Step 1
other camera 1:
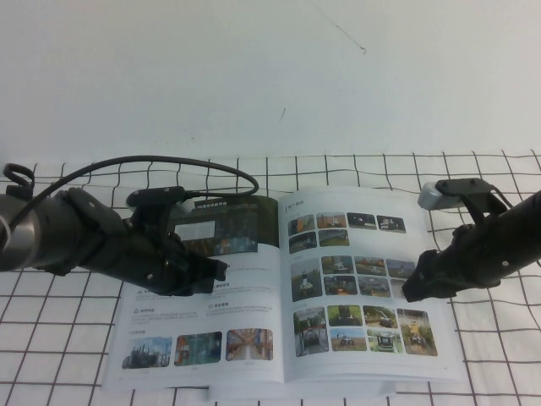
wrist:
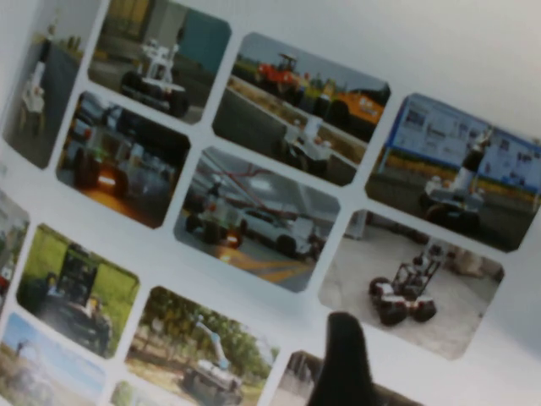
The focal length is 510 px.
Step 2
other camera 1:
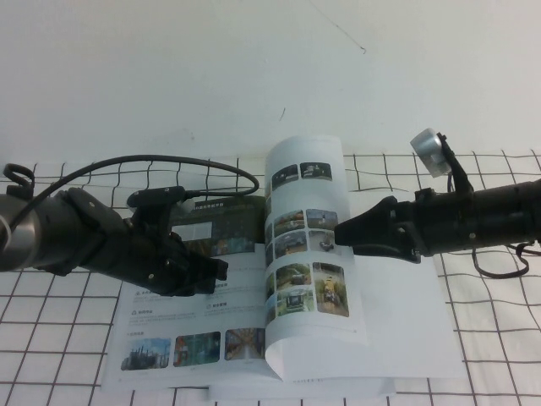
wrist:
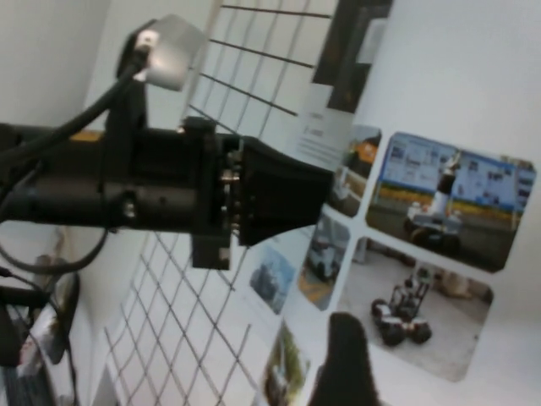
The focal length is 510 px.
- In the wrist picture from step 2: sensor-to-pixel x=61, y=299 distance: 84.8cm
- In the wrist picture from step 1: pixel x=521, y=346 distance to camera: 14.4cm
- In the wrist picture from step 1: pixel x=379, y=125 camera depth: 15.3cm
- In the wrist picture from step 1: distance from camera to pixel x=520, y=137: 14.3cm
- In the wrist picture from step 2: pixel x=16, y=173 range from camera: 27.7cm
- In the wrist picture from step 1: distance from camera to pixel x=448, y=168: 14.8cm
